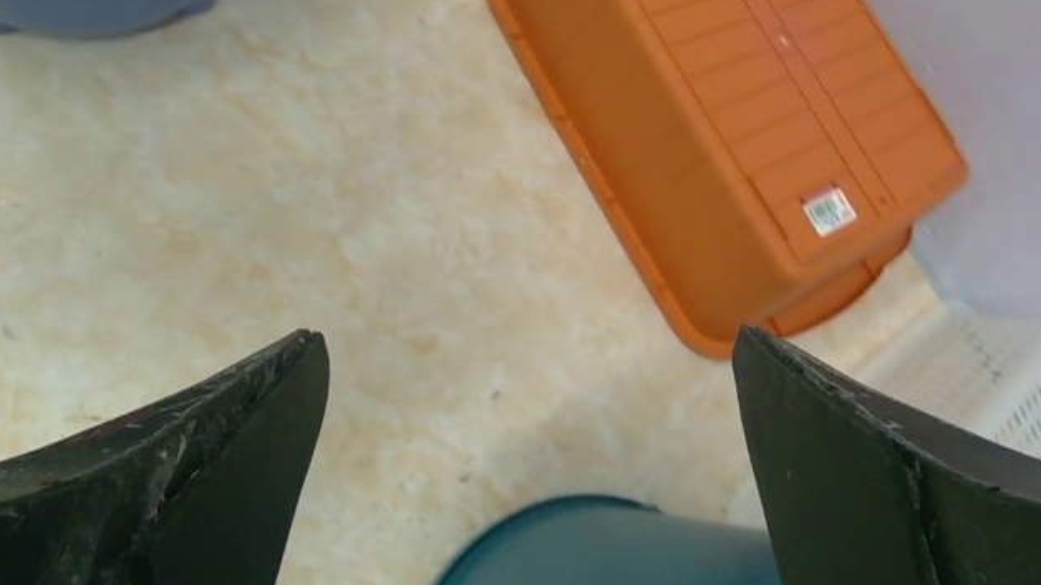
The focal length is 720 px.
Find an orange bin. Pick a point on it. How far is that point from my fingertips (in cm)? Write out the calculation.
Where the fingertips would meet: at (530, 351), depth ≈ 14.9 cm
Orange bin: at (751, 126), depth ≈ 48.8 cm
Forward = object depth − fingertip depth = 48.8 − 14.9 = 33.9 cm
Right of the fingertips ≈ 14.2 cm
Down from the fingertips ≈ -10.6 cm
Distance = √(forward² + right² + down²) = √(33.9² + 14.2² + (-10.6)²) = 38.3 cm
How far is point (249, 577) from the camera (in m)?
0.11
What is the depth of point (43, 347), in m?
0.40
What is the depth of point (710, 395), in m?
0.53
